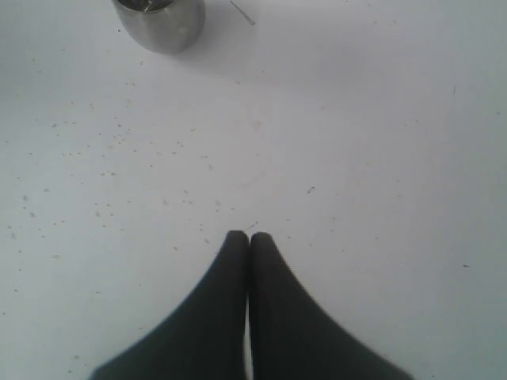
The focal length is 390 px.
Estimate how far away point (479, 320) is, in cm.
33.2
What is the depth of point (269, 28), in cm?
40.6
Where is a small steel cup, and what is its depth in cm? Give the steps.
Position in the image: (164, 27)
Edges: (124, 27), (202, 27)
Span in pixels = 202 - 124 = 78 px
Physical span ≈ 7.4 cm
Depth = focal length × physical span / span in pixels = 390 × 7.4 / 78 = 37.0 cm
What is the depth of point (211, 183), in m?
0.373
